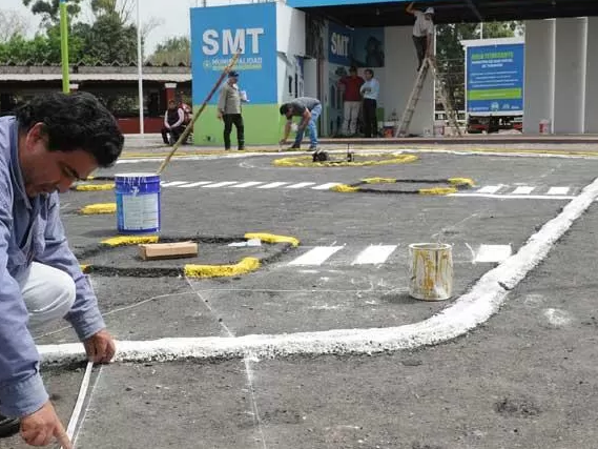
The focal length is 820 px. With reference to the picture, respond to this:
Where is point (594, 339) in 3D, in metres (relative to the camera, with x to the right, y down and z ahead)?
(1.44, 0.56, 4.03)

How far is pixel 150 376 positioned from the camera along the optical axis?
3.58 m

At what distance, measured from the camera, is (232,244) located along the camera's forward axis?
680 centimetres

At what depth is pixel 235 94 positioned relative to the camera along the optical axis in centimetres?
1961

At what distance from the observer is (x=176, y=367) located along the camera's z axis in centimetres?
370

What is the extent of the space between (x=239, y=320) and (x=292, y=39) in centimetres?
2039

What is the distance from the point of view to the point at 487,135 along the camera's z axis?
1130 inches

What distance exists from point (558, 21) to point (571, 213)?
869 inches

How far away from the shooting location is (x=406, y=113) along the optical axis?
83.7 ft

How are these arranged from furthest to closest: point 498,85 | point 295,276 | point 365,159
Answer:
point 498,85, point 365,159, point 295,276

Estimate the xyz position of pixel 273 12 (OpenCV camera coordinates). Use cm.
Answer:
(-71, -595, 2277)

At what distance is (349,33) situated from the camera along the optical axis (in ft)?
94.7

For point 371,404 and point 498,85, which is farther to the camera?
point 498,85

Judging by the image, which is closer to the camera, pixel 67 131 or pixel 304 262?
pixel 67 131

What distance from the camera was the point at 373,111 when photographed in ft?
87.0

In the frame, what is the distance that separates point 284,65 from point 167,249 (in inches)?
710

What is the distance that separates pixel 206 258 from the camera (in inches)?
245

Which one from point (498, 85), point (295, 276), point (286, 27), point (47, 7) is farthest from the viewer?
point (47, 7)

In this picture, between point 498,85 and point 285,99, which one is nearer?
point 285,99

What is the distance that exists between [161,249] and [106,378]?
2.59 m

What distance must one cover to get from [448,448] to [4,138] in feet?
5.99

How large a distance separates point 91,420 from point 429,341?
1.68 metres

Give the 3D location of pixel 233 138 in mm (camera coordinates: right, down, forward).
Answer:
(-1924, -2549, 24146)
